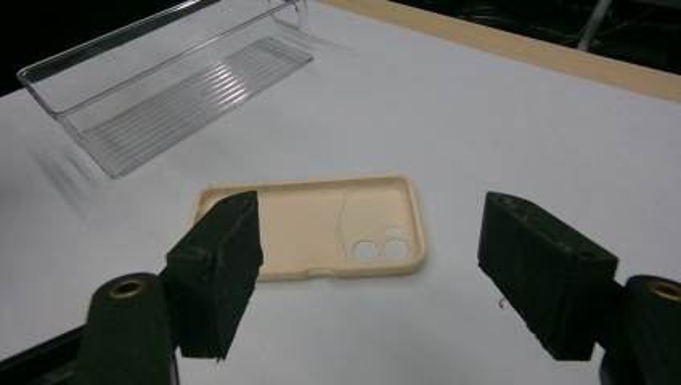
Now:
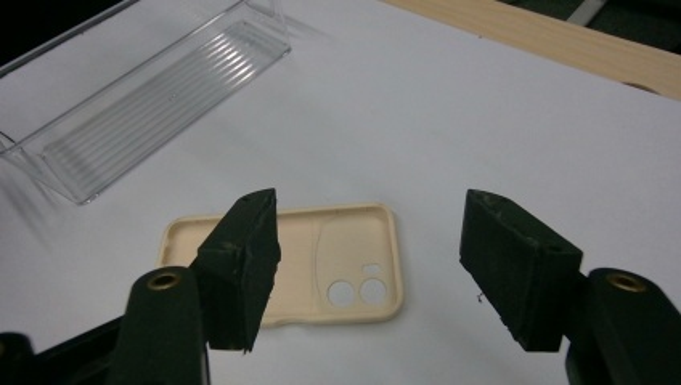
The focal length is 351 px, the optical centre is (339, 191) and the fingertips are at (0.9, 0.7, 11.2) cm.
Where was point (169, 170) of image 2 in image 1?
[200, 150]
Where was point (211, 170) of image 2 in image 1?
[239, 151]
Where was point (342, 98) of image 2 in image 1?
[362, 96]
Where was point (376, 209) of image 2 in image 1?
[397, 180]
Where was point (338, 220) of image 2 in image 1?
[360, 191]
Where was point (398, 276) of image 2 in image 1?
[420, 235]
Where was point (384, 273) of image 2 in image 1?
[406, 234]
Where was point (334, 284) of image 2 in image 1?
[359, 243]
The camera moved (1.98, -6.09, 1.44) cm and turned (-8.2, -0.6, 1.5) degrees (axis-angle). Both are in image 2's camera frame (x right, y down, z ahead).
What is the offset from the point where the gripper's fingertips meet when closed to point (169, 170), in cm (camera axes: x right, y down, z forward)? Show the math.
In image 1: (200, 150)
Lens distortion: small
Without the rotation = (200, 150) rotated by (8.2, 0.6, -1.5) degrees = (199, 102)
Disparity in y = 102 - 170 = -68 px
Pixels from centre = 102 - 191 = -89 px
Depth = (focal length × move down - pixels from centre × move ahead) / disparity = (351 × (-6.09) - (-89) × 1.44) / (-68) = (-2137.59 - (-128.16)) / (-68) = -2009.43 / (-68) = 29.6 cm
Right of the camera ≈ -14.5 cm
Down from the camera ≈ -1.8 cm
Offset = (right, down, depth) - fingertips = (-14.5, -1.8, 29.6) - (0.9, 0.7, 11.2) = (-15.4, -2.5, 18.4) cm
Would the fingertips close on that exact spot? no
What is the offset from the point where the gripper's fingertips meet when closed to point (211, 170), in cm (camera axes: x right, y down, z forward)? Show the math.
In image 1: (239, 151)
Lens distortion: small
Without the rotation = (239, 151) rotated by (8.2, 0.6, -1.5) degrees = (239, 102)
Disparity in y = 102 - 170 = -68 px
Pixels from centre = 102 - 191 = -89 px
Depth = (focal length × move down - pixels from centre × move ahead) / disparity = (351 × (-6.09) - (-89) × 1.44) / (-68) = (-2137.59 - (-128.16)) / (-68) = -2009.43 / (-68) = 29.6 cm
Right of the camera = (x - centre x) × depth / focal length = (211 - 339) × 29.6 / 351 = -10.8 cm
Down from the camera = (y - centre y) × depth / focal length = (170 - 191) × 29.6 / 351 = -1.8 cm
Offset = (right, down, depth) - fingertips = (-10.8, -1.8, 29.6) - (0.9, 0.7, 11.2) = (-11.7, -2.5, 18.4) cm
Would the fingertips close on that exact spot? no
